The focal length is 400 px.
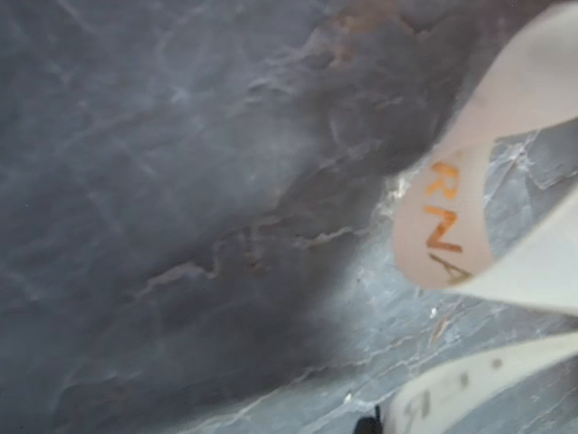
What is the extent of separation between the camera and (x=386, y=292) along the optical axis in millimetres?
103

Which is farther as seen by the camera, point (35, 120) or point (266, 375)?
point (266, 375)

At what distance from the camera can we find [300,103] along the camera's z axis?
0.077 meters

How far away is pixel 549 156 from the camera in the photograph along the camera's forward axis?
0.100 m

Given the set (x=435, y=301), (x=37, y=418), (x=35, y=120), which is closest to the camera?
(x=35, y=120)

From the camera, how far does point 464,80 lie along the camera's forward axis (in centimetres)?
8.3

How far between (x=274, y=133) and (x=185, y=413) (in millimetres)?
65

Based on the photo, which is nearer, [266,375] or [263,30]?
[263,30]

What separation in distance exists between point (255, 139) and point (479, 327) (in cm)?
9.3

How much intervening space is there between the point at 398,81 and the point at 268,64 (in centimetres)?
2.7

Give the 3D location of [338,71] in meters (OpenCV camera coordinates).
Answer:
(0.010, -0.026, 0.076)

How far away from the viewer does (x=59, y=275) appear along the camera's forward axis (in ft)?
0.260

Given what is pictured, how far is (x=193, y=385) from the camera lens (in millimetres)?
97

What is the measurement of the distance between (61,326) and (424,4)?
0.291ft

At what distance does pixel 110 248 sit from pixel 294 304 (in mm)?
39

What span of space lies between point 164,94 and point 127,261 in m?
0.030

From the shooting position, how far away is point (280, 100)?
7.6 centimetres

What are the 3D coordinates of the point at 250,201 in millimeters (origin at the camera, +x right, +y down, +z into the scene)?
(-7, -3, 82)

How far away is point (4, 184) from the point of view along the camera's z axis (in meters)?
0.071

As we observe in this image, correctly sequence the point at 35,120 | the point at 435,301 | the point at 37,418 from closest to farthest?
the point at 35,120, the point at 37,418, the point at 435,301

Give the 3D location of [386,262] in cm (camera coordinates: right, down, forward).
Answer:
(2.5, 1.1, 9.8)

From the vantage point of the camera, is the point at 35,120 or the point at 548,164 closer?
the point at 35,120

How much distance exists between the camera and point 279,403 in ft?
0.354
